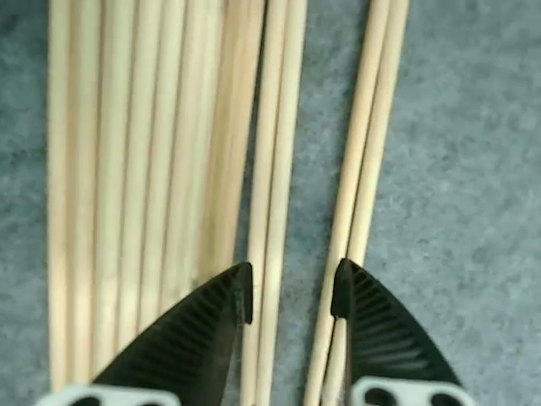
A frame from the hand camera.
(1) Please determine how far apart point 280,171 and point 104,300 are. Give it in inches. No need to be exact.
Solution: 3 in
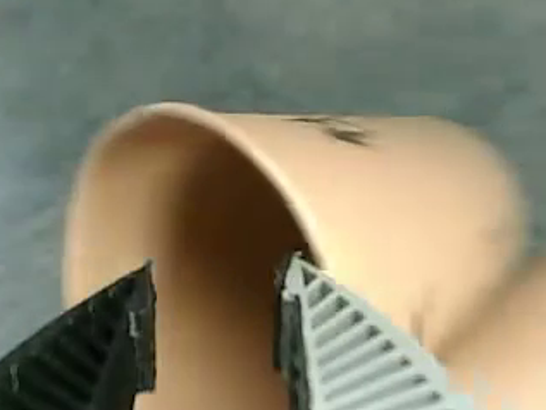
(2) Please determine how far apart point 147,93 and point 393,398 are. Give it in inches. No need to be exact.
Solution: 5 in
